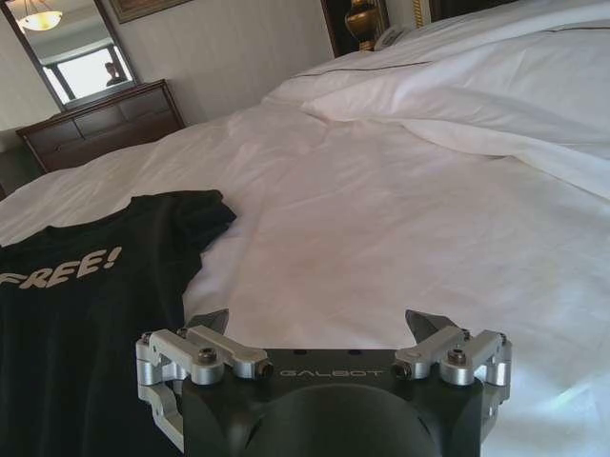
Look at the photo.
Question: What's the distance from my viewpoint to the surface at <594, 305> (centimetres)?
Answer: 24.5 centimetres from the camera.

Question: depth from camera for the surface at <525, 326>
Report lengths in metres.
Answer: 0.254 metres, roughly.

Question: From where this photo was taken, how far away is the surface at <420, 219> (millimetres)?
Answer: 378 millimetres or so.

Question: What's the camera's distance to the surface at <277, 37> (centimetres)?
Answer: Looks like 337.0 centimetres.

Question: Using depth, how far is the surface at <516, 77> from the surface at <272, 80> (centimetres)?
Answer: About 330.7 centimetres apart.

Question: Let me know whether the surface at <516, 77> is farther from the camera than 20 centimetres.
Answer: Yes

